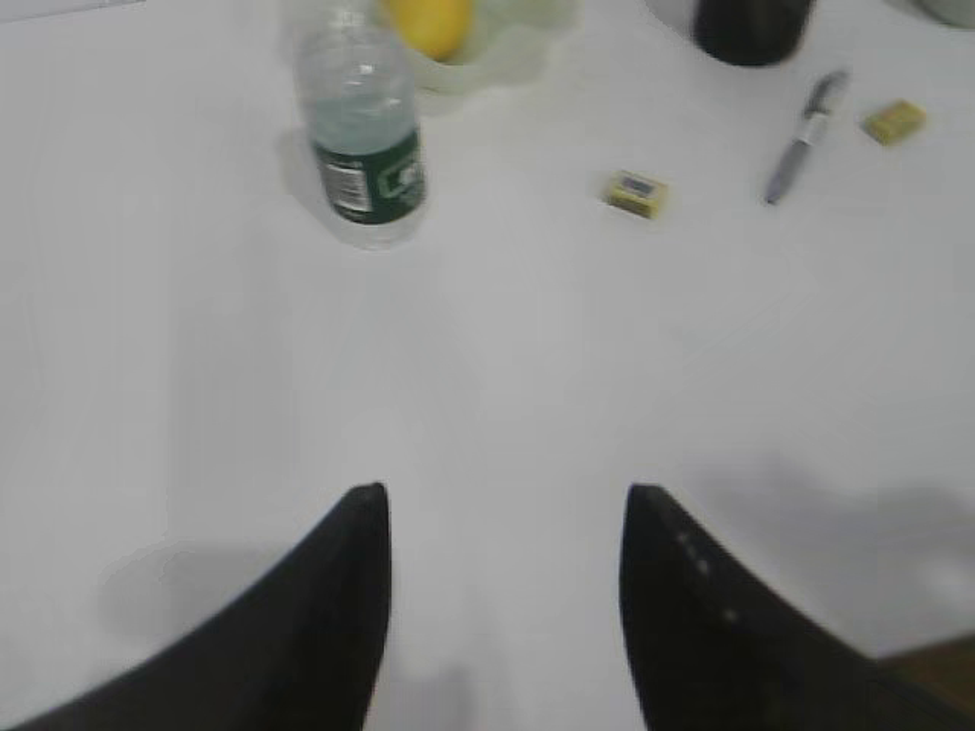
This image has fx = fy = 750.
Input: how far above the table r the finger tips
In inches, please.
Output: 8.8 inches
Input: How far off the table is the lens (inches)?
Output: 13.5 inches
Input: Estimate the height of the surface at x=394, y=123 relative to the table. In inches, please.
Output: 3.4 inches
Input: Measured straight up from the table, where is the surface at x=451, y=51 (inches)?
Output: 0.7 inches
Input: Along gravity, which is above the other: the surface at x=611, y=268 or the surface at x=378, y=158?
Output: The surface at x=378, y=158
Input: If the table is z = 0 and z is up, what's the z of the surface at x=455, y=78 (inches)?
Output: 1.3 inches
